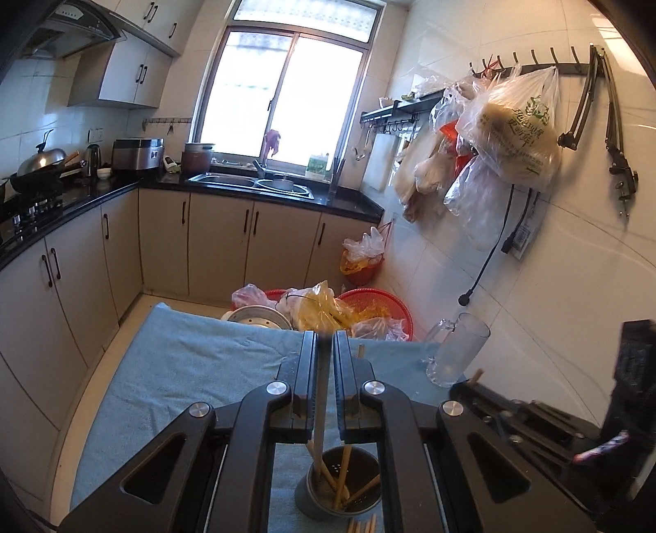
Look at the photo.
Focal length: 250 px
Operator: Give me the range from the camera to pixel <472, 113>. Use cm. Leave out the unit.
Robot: 41.2
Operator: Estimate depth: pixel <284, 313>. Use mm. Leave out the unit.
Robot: 852
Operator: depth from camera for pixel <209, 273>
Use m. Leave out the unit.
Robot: 1.424
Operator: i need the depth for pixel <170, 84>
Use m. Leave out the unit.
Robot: 1.202
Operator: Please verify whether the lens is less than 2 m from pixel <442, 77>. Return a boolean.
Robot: true
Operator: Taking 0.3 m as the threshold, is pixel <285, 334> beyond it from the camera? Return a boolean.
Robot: true
